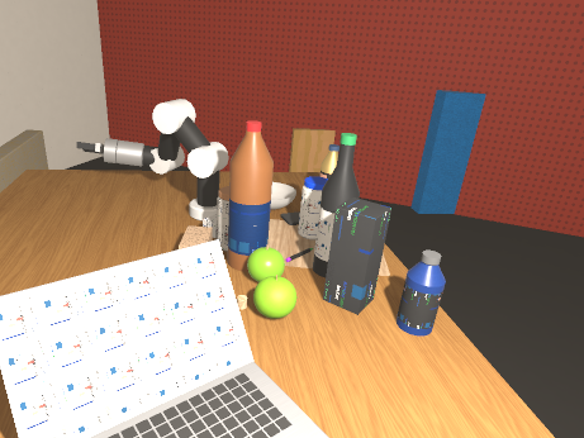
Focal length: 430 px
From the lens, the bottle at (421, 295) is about 75.3 cm away.
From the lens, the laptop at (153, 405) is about 56.0 cm away.
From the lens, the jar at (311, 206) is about 106.4 cm away.
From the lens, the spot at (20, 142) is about 174.8 cm away.
